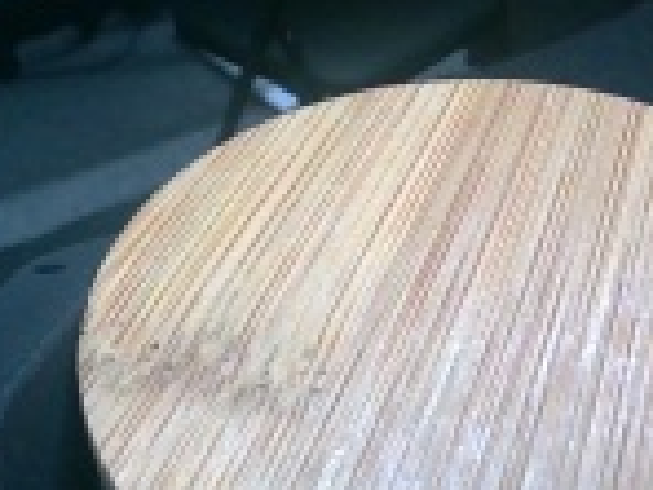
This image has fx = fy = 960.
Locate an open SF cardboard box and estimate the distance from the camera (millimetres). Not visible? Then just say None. None
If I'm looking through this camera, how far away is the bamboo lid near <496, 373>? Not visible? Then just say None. I'd say 74mm.
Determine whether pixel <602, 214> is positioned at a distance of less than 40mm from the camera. No
